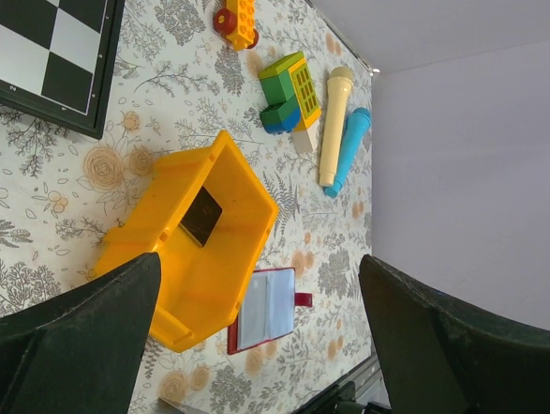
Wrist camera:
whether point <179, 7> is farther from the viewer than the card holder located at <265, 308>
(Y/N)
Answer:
N.
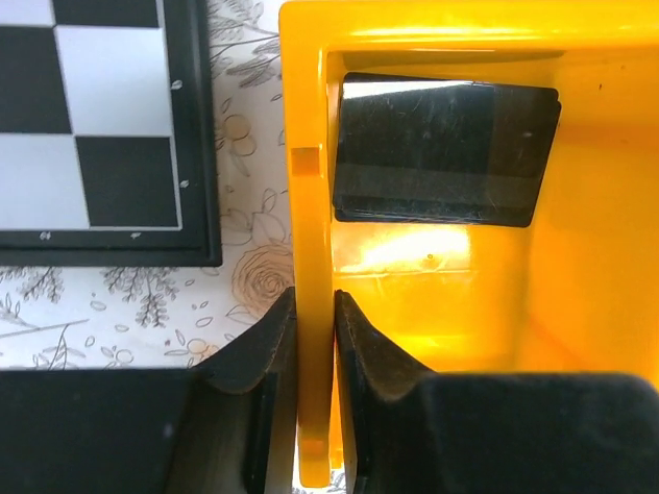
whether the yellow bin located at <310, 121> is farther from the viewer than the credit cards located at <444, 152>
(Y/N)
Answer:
N.
